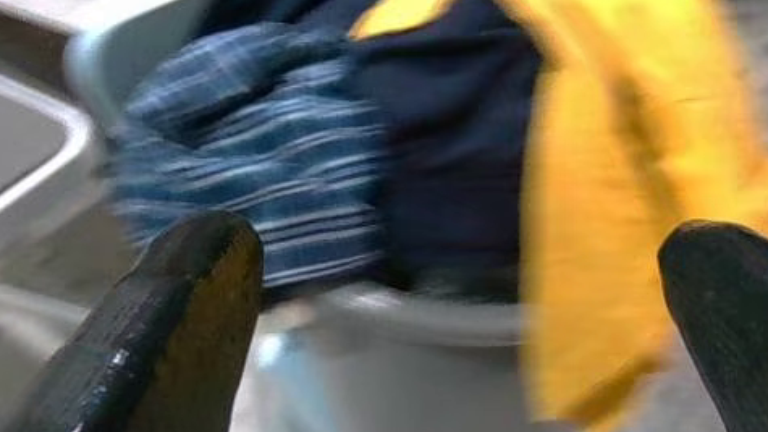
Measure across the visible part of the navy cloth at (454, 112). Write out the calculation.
True span ≈ 12.3 cm
Edges: (436, 20), (487, 270)
Apparent span = √((487 − 436)² + (270 − 20)²) = 255 px
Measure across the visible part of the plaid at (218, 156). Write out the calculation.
True span ≈ 12.7 cm
Edges: (115, 156), (380, 156)
Apparent span = 380 − 115 = 265 px
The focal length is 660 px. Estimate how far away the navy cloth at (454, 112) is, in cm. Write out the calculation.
Distance from the camera = focal length × true span / apparent span = 660 × 12.3 / 255 = 31.8 cm
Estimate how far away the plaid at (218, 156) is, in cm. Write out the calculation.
Distance from the camera = focal length × true span / apparent span = 660 × 12.7 / 265 = 31.6 cm
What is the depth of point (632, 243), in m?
0.289
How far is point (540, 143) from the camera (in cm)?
29.9
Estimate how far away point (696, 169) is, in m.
0.299
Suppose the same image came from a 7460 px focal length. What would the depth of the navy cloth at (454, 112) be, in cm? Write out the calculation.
Distance from the camera = focal length × true span / apparent span = 7460 × 12.3 / 255 = 359.8 cm
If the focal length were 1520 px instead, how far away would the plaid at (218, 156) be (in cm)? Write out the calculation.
Distance from the camera = focal length × true span / apparent span = 1520 × 12.7 / 265 = 72.8 cm
